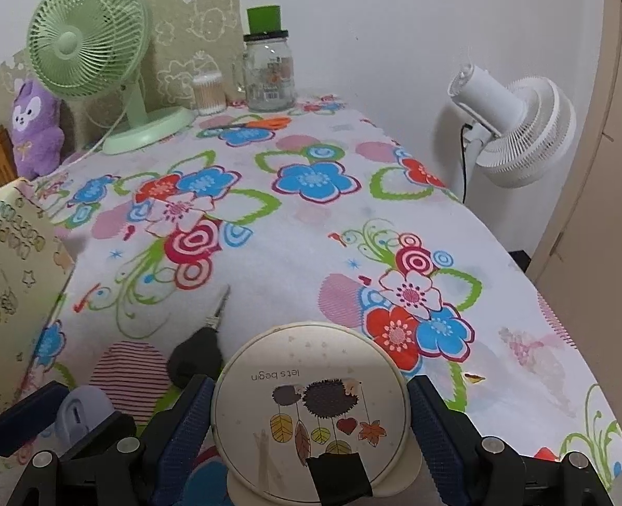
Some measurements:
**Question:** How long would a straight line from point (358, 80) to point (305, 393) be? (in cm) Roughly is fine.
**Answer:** 68 cm

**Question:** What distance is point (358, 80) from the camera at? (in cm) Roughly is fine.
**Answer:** 62 cm

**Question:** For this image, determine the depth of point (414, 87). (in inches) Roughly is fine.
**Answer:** 26 in

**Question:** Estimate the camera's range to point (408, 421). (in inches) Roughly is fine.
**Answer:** 4 in

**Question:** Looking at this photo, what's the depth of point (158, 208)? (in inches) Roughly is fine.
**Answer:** 11 in

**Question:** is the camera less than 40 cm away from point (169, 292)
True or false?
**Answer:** true

